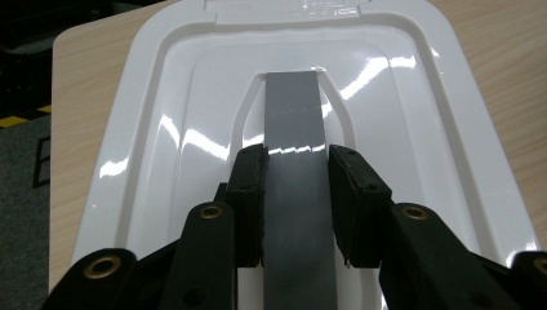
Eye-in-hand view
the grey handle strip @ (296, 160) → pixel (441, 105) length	68 millimeters
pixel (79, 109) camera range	272 millimeters
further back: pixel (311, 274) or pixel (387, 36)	Pixel (387, 36)
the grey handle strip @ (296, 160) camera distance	98 millimeters
